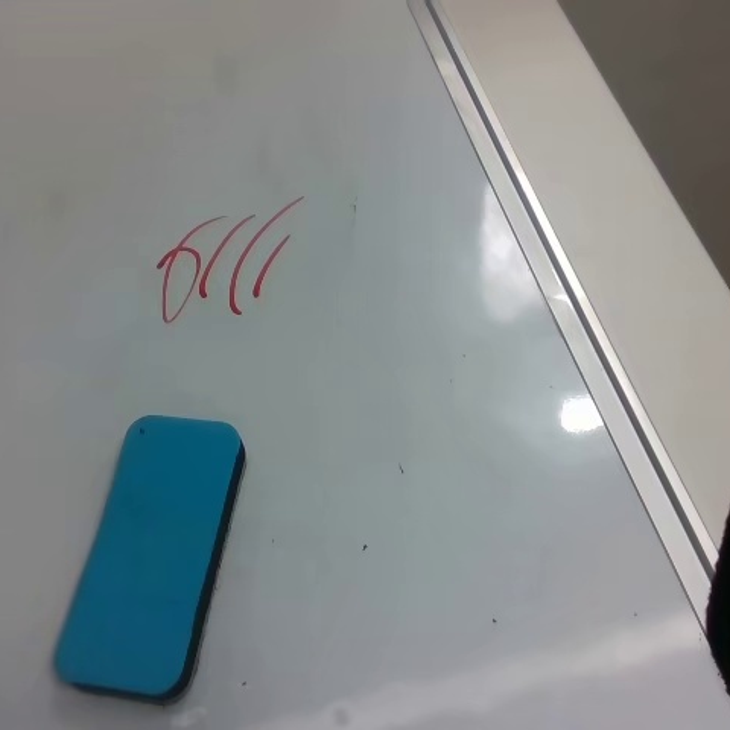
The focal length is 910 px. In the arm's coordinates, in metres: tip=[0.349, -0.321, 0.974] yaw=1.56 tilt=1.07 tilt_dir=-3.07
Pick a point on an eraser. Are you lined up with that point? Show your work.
Eraser: pixel (152, 555)
Where the gripper would land if lowered straight down: below the image
Gap right in the image ≈ -0.100 m
Gap up in the image ≈ 0.125 m
Image right, in the arm's axes = (cos(yaw), sin(yaw)) = (cos(1.56), sin(1.56)) = (0.011, 1.000)
Image up, in the arm's axes = (-sin(yaw), cos(yaw)) = (-1.000, 0.011)
Move = gap right × image right + gap up × image up = -0.100 × (0.011, 1.000) + 0.125 × (-1.000, 0.011) = (-0.126, -0.099) m
Target = tip + move = (0.349, -0.321) + (-0.126, -0.099) = (0.223, -0.420) m
Length of the move = √((-0.126)² + (-0.099)²) = 0.160 m
Lined up (within 0.02 m)? 0.160 ≥ 0.02, so no
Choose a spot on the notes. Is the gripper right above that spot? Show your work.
Notes: pixel (224, 271)
Where the gripper would land if lowered straight down: below the image
Gap right in the image ≈ -0.080 m
Gap up in the image ≈ 0.288 m
Image right, in the arm's axes = (cos(yaw), sin(yaw)) = (cos(1.56), sin(1.56)) = (0.011, 1.000)
Image up, in the arm's axes = (-sin(yaw), cos(yaw)) = (-1.000, 0.011)
Move = gap right × image right + gap up × image up = -0.080 × (0.011, 1.000) + 0.288 × (-1.000, 0.011) = (-0.289, -0.077) m
Target = tip + move = (0.349, -0.321) + (-0.289, -0.077) = (0.060, -0.398) m
Length of the move = √((-0.289)² + (-0.077)²) = 0.299 m
Lined up (within 0.02 m)? 0.299 ≥ 0.02, so no
